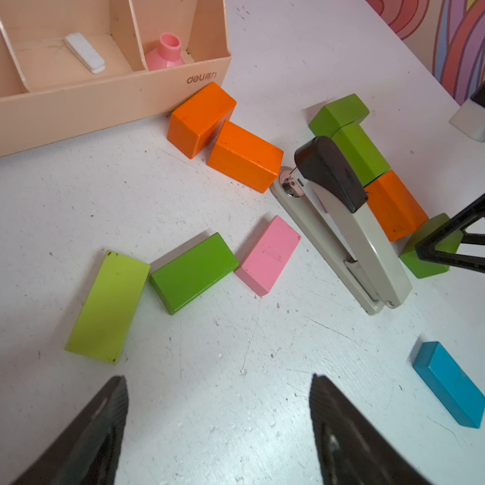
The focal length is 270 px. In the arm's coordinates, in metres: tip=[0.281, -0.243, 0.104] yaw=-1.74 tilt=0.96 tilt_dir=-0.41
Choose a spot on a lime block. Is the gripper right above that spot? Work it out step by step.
Lime block: pixel (108, 306)
Where the gripper would land: (171, 387)
Error right in the image ≈ -0.044 m
Error up in the image ≈ 0.041 m
Image right, in the arm's axes = (cos(yaw), sin(yaw)) = (cos(-1.74), sin(-1.74)) = (-0.168, -0.986)
Image up, in the arm's axes = (-sin(yaw), cos(yaw)) = (0.986, -0.168)
Move = error right × image right + error up × image up = -0.044 × (-0.168, -0.986) + 0.041 × (0.986, -0.168) = (0.048, 0.036) m
Goal = tip + move = (0.281, -0.243) + (0.048, 0.036) = (0.329, -0.207) m
Distance to move = √(0.048² + 0.036²) = 0.060 m
Lined up (within 0.02 m)? 0.060 ≥ 0.02, so no
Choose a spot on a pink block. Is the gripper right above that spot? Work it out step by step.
Pink block: pixel (268, 254)
Where the gripper would land: (171, 387)
Error right in the image ≈ 0.066 m
Error up in the image ≈ 0.087 m
Image right, in the arm's axes = (cos(yaw), sin(yaw)) = (cos(-1.74), sin(-1.74)) = (-0.168, -0.986)
Image up, in the arm's axes = (-sin(yaw), cos(yaw)) = (0.986, -0.168)
Move = error right × image right + error up × image up = 0.066 × (-0.168, -0.986) + 0.087 × (0.986, -0.168) = (0.075, -0.080) m
Goal = tip + move = (0.281, -0.243) + (0.075, -0.080) = (0.356, -0.323) m
Distance to move = √(0.075² + (-0.080)²) = 0.110 m
Lined up (within 0.02 m)? 0.110 ≥ 0.02, so no
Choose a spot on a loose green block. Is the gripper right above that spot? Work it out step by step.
Loose green block: pixel (192, 273)
Where the gripper would land: (171, 387)
Error right in the image ≈ 0.007 m
Error up in the image ≈ 0.066 m
Image right, in the arm's axes = (cos(yaw), sin(yaw)) = (cos(-1.74), sin(-1.74)) = (-0.168, -0.986)
Image up, in the arm's axes = (-sin(yaw), cos(yaw)) = (0.986, -0.168)
Move = error right × image right + error up × image up = 0.007 × (-0.168, -0.986) + 0.066 × (0.986, -0.168) = (0.064, -0.018) m
Goal = tip + move = (0.281, -0.243) + (0.064, -0.018) = (0.345, -0.261) m
Distance to move = √(0.064² + (-0.018)²) = 0.066 m
Lined up (within 0.02 m)? 0.066 ≥ 0.02, so no
